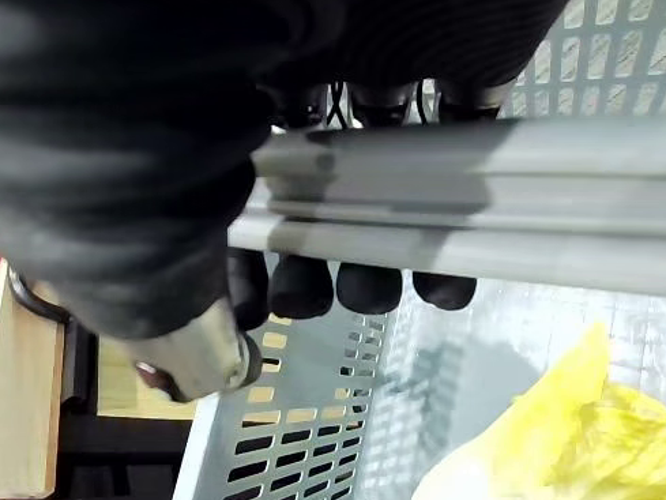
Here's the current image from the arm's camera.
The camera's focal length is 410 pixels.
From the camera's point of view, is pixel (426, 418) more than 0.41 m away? Nope.
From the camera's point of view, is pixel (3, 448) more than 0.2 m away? Yep.
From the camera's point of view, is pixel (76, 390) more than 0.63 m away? Nope.
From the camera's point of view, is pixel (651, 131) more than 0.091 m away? Nope.
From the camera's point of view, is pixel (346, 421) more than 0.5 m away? Nope.
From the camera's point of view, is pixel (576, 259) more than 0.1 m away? Nope.
